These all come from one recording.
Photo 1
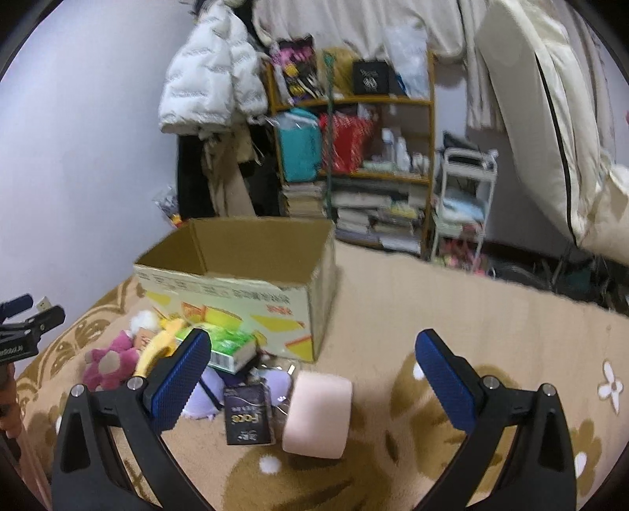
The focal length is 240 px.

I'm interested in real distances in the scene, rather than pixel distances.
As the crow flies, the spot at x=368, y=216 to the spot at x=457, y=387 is 41.5 inches.
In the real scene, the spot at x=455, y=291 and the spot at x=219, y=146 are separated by 42.3 inches, point to point.
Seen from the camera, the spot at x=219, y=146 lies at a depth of 38.1 inches.
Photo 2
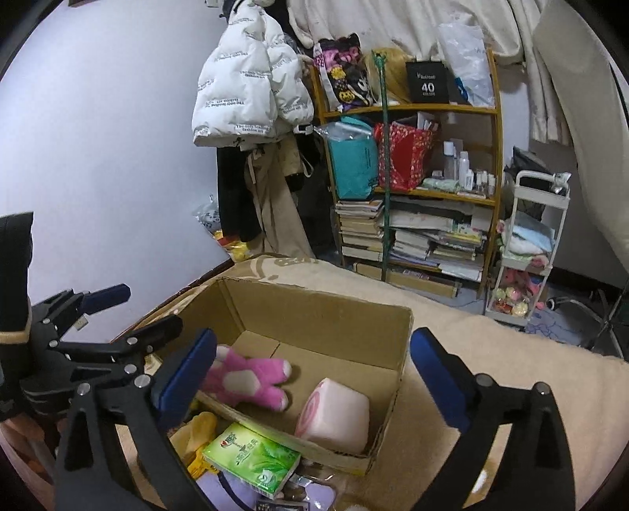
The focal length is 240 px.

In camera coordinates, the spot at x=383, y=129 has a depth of 29.6 inches.
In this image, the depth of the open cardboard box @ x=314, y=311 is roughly 10.4 inches.
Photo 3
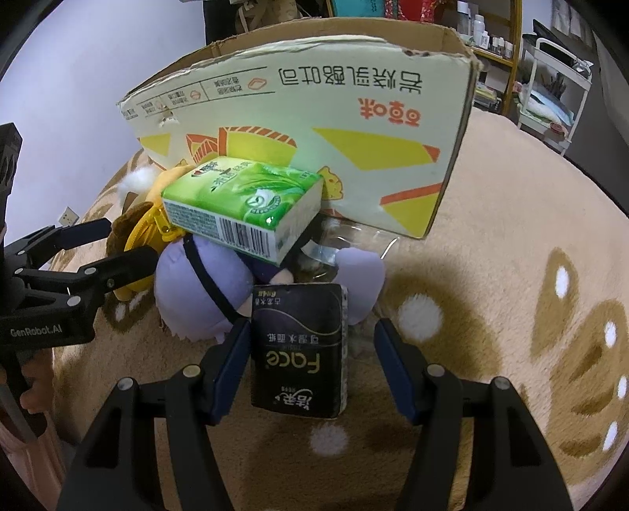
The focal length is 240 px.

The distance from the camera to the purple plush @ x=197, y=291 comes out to 4.5 inches.
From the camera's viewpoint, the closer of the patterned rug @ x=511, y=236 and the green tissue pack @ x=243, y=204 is the green tissue pack.
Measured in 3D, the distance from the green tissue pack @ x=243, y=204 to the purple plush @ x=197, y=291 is 2.1 inches.
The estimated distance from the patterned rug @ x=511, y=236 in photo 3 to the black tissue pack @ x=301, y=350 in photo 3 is 6.4 inches.
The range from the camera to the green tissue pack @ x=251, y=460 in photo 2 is 5.9 inches.
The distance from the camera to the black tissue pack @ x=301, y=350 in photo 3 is 4.0 inches.
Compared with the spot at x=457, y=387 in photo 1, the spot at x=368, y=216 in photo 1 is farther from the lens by 39.5 inches.
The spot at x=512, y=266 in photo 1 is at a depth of 35.9 inches.
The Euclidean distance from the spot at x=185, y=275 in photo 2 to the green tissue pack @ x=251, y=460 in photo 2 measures 47.4 inches.
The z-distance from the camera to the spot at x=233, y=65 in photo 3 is 3.0 inches.
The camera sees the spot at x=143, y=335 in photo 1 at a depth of 10.1 inches.
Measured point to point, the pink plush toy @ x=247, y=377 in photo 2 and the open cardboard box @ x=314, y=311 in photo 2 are 4.2 inches apart.
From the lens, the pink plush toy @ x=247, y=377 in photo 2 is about 9.6 inches away.
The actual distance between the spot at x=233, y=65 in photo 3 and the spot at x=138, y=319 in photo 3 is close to 7.5 inches.
